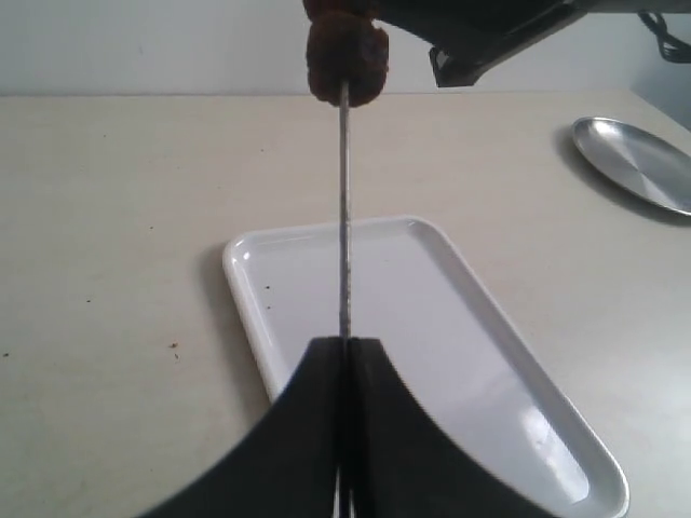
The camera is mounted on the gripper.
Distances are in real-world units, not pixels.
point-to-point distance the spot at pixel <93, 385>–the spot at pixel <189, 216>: 5.8 in
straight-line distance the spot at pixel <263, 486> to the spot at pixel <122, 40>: 18.9 in
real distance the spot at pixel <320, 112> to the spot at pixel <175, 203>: 8.4 in
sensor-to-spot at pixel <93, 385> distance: 11.3 in
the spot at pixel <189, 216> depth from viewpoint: 15.6 in
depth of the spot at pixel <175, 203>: 15.9 in
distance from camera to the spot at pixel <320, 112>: 22.0 in
